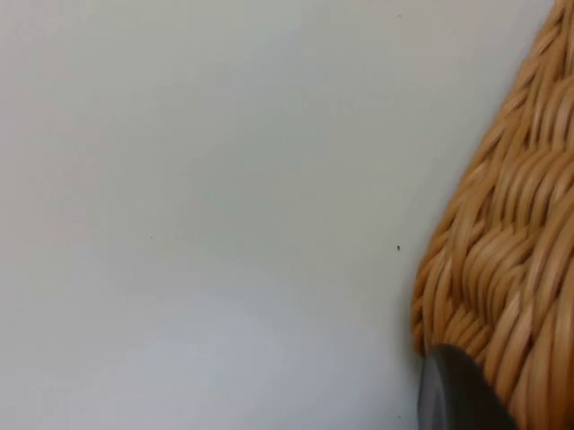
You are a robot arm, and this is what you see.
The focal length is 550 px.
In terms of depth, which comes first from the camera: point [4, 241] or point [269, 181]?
Point [4, 241]
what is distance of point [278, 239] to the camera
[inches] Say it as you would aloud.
Seven inches
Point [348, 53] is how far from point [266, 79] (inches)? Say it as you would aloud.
One inch
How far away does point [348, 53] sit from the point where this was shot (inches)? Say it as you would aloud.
Seven inches
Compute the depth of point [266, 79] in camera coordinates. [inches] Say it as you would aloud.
Six inches
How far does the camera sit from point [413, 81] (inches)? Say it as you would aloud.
Seven inches
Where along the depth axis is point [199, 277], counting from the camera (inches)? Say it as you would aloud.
Six inches
